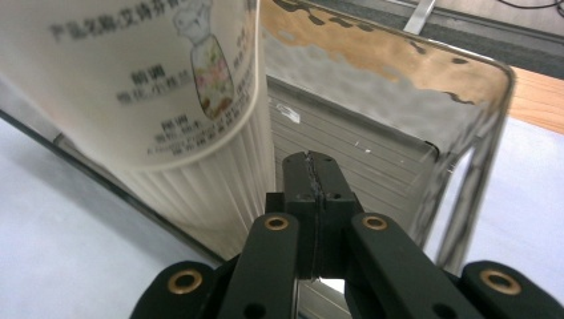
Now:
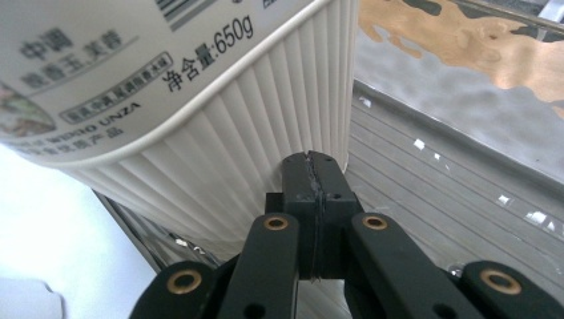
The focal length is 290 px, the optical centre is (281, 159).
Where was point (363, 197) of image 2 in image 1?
[188, 113]
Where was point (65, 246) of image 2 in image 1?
out of view
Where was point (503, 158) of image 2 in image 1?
[279, 81]
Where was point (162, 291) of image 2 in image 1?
on the gripper
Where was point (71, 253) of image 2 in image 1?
out of view
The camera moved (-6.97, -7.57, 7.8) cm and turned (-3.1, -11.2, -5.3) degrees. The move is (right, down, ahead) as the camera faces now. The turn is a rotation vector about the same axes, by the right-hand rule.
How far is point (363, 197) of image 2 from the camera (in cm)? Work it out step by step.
Match in image 1: (188, 113)
Lens distortion: small
Corrected for the turn = (188, 113) rotated by (3.1, 11.2, 5.3) degrees = (252, 93)
Disparity in x = 252 - 363 = -111 px
Pixels from centre = 252 - 281 = -29 px
Depth = (focal length * move right - pixels from centre * move ahead) / disparity = (290 * (-6.97) - (-29) * 7.8) / (-111) = (-2021.3 - (-226.2)) / (-111) = -1795.1 / (-111) = 16.2 cm
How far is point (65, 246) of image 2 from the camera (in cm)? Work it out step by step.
Match in image 1: out of view, so can't triangulate
Depth by eye ≈ 17.7 cm
